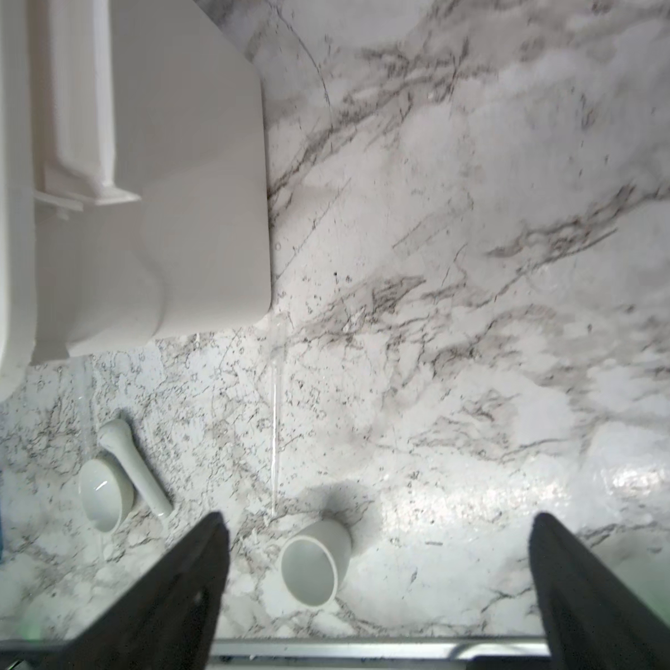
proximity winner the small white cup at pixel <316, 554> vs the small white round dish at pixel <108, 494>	The small white cup
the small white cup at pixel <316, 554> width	1.7 inches
